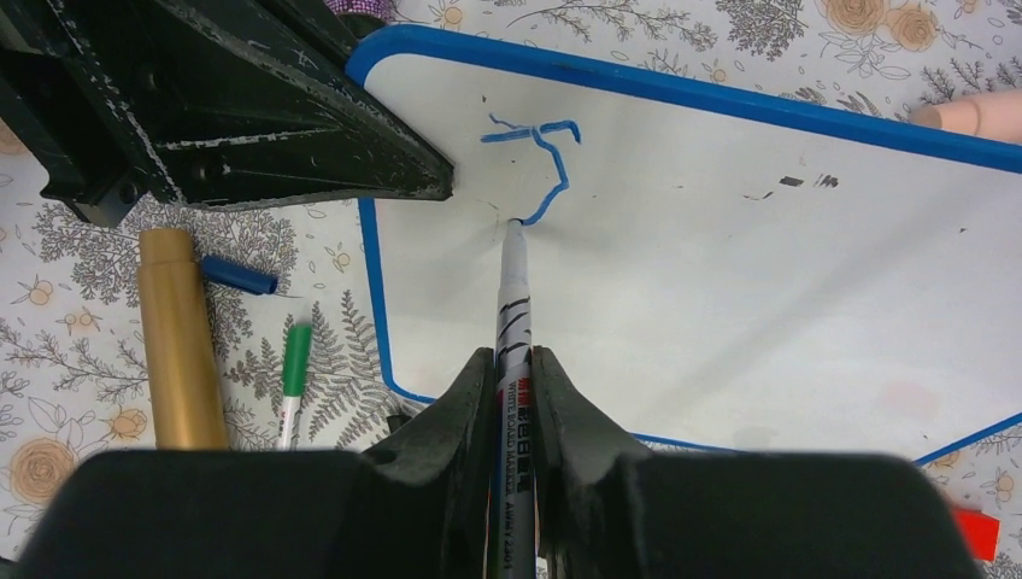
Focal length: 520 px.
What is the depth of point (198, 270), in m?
0.297
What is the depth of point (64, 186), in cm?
13.8
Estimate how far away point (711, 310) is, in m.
0.202
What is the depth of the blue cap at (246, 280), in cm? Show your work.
True size ~ 4.5 cm
Edges: (201, 264), (275, 290)
Size in the image = sqrt((275 - 201)**2 + (290 - 264)**2) = 78 px
Distance from the camera = focal length * true size / size in the image = 520 * 4.5 / 78 = 30.0 cm
